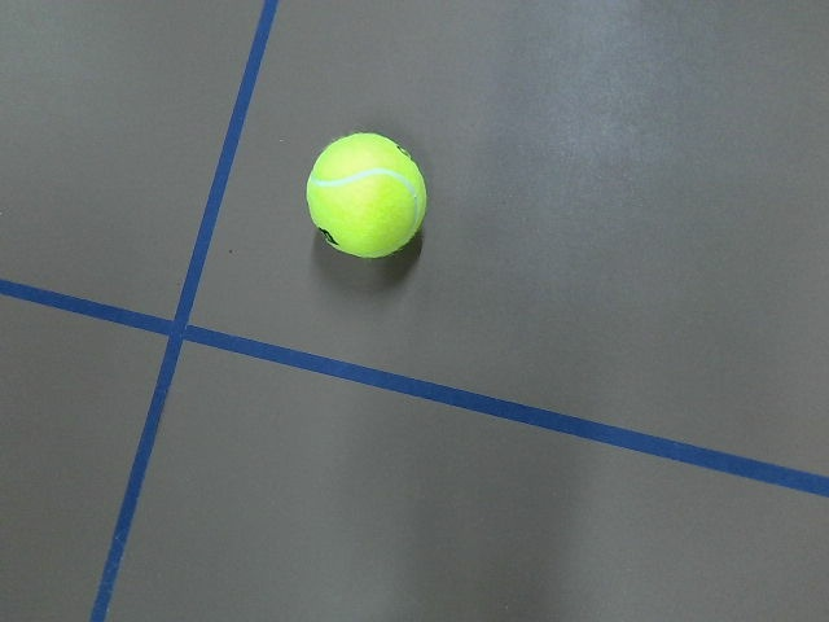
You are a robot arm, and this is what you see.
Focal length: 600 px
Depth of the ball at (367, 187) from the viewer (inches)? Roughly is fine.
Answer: 12 in
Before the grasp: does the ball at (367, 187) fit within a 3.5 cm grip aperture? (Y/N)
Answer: N
